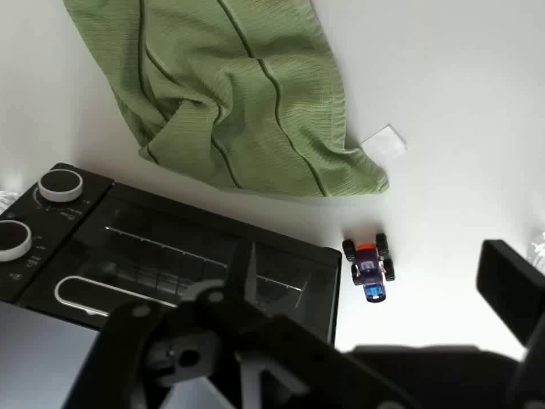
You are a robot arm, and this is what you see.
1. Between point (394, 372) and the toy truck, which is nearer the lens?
point (394, 372)
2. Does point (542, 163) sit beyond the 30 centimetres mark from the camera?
yes
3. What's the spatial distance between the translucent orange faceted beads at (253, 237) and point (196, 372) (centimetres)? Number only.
translucent orange faceted beads not found
